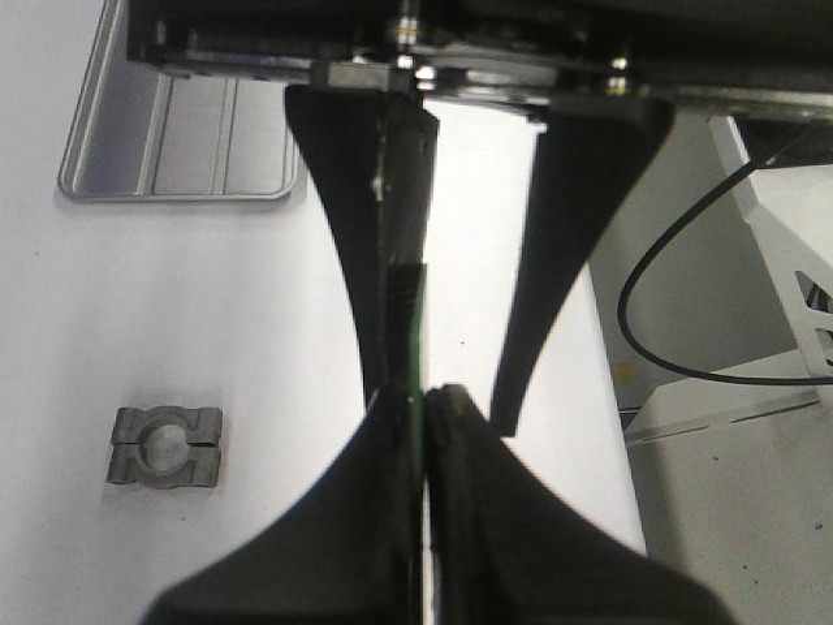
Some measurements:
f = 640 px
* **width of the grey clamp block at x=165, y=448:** 0.052 m.
